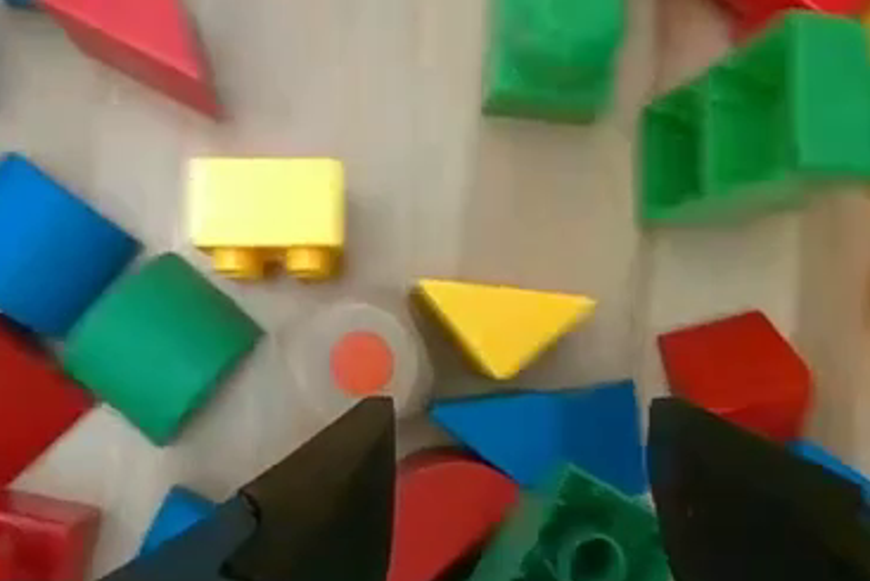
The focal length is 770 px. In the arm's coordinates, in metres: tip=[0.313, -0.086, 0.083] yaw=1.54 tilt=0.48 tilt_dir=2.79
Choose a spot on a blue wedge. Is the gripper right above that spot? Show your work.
Blue wedge: pixel (544, 432)
Where the gripper would land: (451, 427)
Gap right in the image ≈ 0.021 m
Gap up in the image ≈ -0.001 m
Image right, in the arm's axes = (cos(yaw), sin(yaw)) = (cos(1.54), sin(1.54)) = (0.031, 1.000)
Image up, in the arm's axes = (-sin(yaw), cos(yaw)) = (-1.000, 0.031)
Move = gap right · image right + gap up · image up = 0.021 · (0.031, 1.000) + (-0.001) · (-1.000, 0.031) = (0.002, 0.021) m
Goal = tip + move = (0.313, -0.086) + (0.002, 0.021) = (0.315, -0.065) m
Length of the move = √(0.002² + 0.021²) = 0.021 m
Lined up (within 0.02 m)? 0.021 ≥ 0.02, so no
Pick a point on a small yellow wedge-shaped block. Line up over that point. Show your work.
Small yellow wedge-shaped block: pixel (501, 321)
Where the gripper would land: (451, 427)
Gap right in the image ≈ 0.011 m
Gap up in the image ≈ 0.023 m
Image right, in the arm's axes = (cos(yaw), sin(yaw)) = (cos(1.54), sin(1.54)) = (0.031, 1.000)
Image up, in the arm's axes = (-sin(yaw), cos(yaw)) = (-1.000, 0.031)
Move = gap right · image right + gap up · image up = 0.011 · (0.031, 1.000) + 0.023 · (-1.000, 0.031) = (-0.023, 0.012) m
Goal = tip + move = (0.313, -0.086) + (-0.023, 0.012) = (0.290, -0.074) m
Length of the move = √((-0.023)² + 0.012²) = 0.026 m
Lined up already (within 0.02 m)? 0.026 ≥ 0.02, so no
